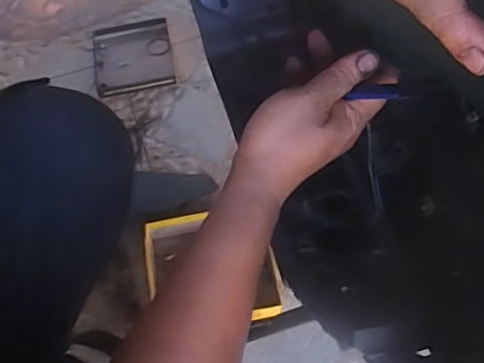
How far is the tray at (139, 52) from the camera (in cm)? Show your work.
Endpoints: (93, 65), (172, 50)
Physical span ≈ 14.8 cm
Apparent span = √((172 - 93)² + (65 - 50)²) = 80 px
Focal length ≈ 590 px
Distance = focal length · physical span / apparent span = 590 · 14.8 / 80 = 109.2 cm
